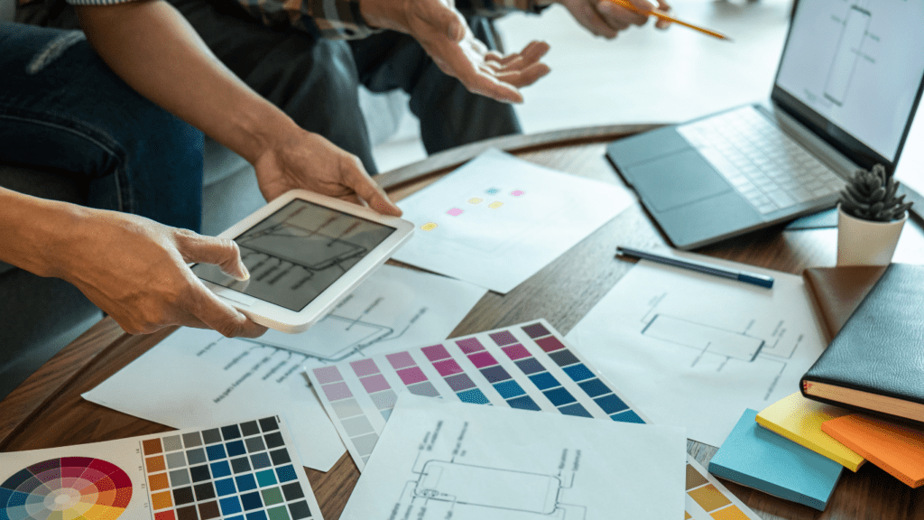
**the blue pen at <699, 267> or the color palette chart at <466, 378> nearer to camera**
the color palette chart

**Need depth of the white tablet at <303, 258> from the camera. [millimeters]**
822 millimeters

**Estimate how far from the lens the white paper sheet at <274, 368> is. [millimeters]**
778 millimeters

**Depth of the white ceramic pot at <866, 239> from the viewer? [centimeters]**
83.2 centimeters

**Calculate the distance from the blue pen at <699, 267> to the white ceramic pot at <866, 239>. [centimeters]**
14.3 centimeters

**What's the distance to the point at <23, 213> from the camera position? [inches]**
29.6 inches

